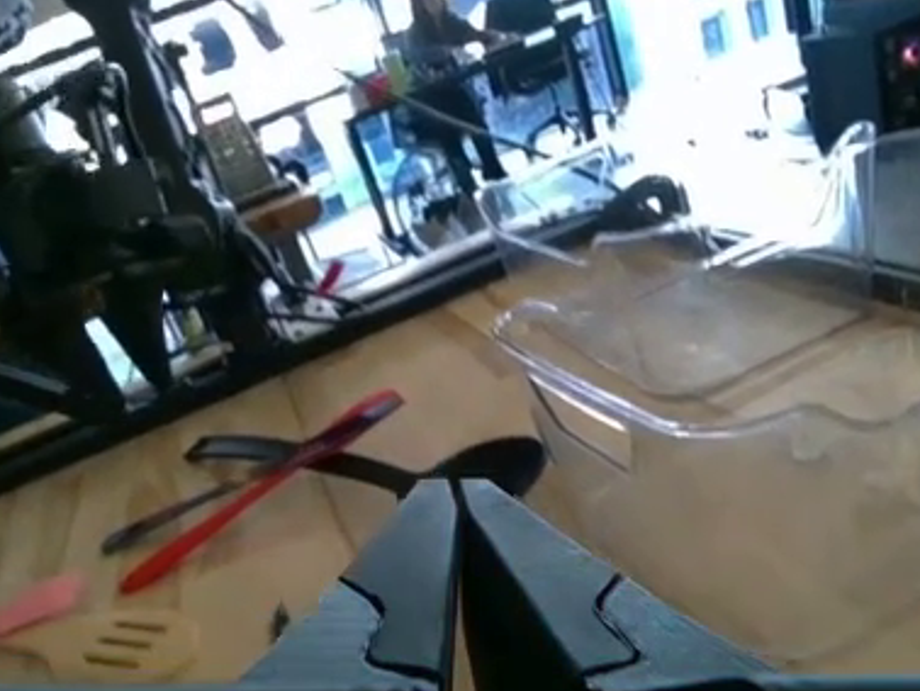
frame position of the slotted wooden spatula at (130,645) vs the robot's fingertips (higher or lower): Lower
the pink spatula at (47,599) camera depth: 48.1 cm
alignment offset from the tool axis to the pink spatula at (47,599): 22.3 cm to the left and 23.5 cm down
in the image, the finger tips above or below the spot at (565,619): Above
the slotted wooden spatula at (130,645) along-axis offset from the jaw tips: 24.5 cm
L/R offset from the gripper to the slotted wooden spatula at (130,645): 15.1 cm to the left
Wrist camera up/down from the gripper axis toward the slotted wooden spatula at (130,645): Down
